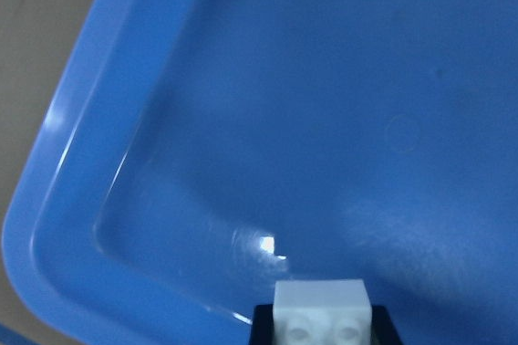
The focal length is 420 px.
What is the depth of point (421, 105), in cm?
19.1
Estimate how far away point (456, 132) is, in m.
0.19
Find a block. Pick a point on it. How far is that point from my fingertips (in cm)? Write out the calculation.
Where the fingertips would meet: pixel (324, 326), depth: about 16.0 cm
Block: pixel (322, 318), depth: about 14.0 cm
Forward = object depth - fingertip depth = 14.0 - 16.0 = -2.0 cm
Right of the fingertips: about -0.2 cm
Down from the fingertips: about -1.0 cm
Straight-line distance = sqrt(forward^2 + right^2 + down^2) = sqrt((-2.0)^2 + (-0.2)^2 + (-1.0)^2) = 2.2 cm
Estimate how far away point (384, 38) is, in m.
0.19
